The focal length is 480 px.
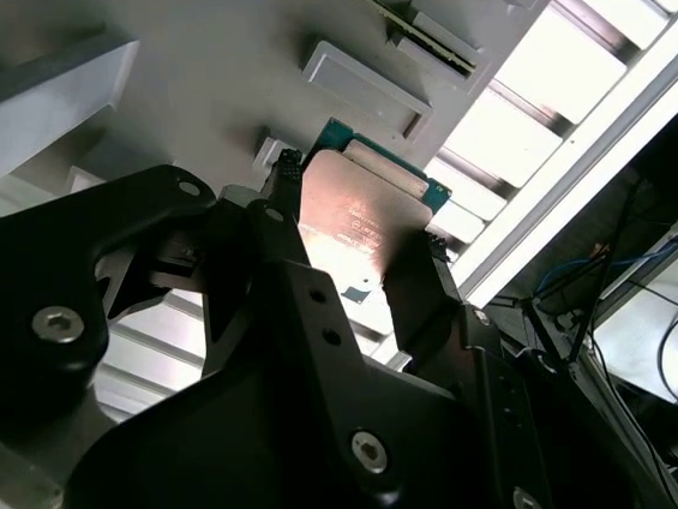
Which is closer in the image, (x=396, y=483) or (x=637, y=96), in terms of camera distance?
(x=396, y=483)

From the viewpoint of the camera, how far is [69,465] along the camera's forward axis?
0.058 meters

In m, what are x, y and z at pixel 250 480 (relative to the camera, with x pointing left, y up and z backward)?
(0.011, -0.029, -0.060)

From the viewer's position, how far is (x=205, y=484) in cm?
5.7

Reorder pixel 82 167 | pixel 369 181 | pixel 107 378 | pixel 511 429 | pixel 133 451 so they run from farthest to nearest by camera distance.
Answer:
pixel 107 378 > pixel 82 167 > pixel 369 181 > pixel 511 429 > pixel 133 451

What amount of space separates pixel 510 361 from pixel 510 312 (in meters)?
1.266

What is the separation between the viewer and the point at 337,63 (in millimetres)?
197

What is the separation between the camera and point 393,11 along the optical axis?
0.623ft

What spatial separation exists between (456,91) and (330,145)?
10.5 cm

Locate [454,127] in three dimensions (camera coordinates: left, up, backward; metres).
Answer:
(-0.054, 0.059, -0.225)

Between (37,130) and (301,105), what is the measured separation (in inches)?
4.29

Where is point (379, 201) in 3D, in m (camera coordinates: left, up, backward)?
(-0.012, 0.016, -0.147)

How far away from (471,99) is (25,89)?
17.4 cm

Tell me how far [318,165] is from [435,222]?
0.137 meters

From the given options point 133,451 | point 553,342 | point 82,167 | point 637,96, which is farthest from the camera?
point 553,342

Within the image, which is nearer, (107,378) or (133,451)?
(133,451)

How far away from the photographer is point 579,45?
0.212 m

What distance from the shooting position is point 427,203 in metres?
0.146

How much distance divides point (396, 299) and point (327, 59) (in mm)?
107

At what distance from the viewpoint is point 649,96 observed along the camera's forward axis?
22.6 centimetres

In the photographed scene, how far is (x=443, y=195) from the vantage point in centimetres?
14.5

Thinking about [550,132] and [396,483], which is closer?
[396,483]

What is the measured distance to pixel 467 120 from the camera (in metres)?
0.229
